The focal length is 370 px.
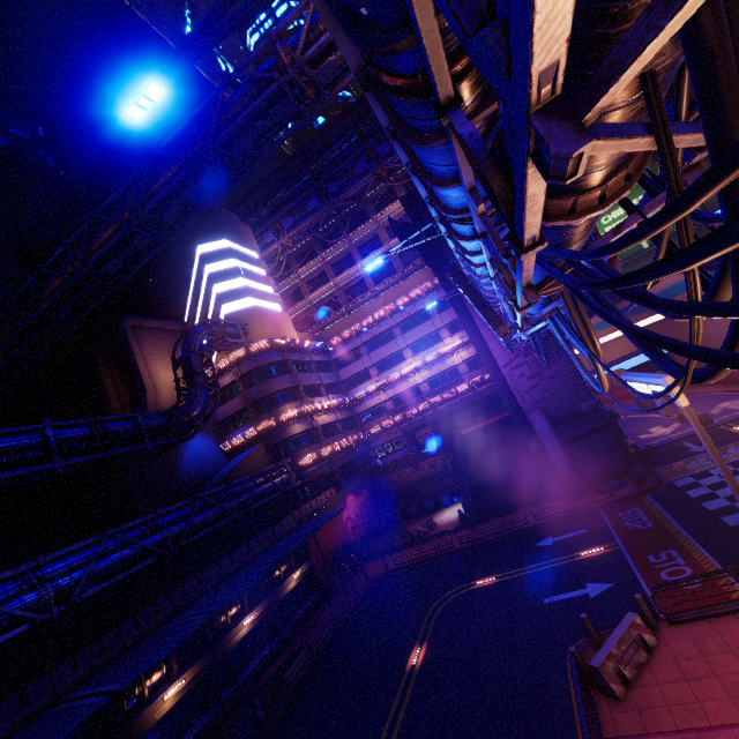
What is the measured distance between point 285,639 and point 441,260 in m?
30.5

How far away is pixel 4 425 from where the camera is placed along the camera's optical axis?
3597 cm

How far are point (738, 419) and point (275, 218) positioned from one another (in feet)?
176

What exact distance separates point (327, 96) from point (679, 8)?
1848 centimetres

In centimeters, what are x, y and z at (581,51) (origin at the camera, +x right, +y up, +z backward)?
(131, 196, -228)

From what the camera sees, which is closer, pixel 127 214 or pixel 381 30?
pixel 381 30

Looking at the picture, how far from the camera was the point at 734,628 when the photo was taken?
10781 millimetres

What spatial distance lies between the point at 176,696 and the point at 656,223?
24.2 metres

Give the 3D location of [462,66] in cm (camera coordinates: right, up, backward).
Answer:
(120, 391, -477)

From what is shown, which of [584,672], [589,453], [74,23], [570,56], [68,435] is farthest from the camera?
[74,23]

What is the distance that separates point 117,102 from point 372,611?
73.5 m

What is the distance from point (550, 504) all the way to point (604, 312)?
24.9 m

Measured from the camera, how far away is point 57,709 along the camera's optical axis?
12.4m

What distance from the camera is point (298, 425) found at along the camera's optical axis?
36438 millimetres

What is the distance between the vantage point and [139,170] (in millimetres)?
17875

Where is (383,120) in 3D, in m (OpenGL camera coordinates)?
(0.29, 5.07, -7.54)

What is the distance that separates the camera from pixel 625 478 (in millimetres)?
24203

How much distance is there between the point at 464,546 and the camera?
25.4m

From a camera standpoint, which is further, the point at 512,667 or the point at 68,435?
the point at 68,435

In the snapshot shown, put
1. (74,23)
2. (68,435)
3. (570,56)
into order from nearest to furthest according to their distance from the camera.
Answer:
1. (570,56)
2. (68,435)
3. (74,23)

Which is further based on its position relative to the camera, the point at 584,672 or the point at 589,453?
the point at 589,453

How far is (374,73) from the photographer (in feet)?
16.9

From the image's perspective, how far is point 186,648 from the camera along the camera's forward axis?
1845 cm
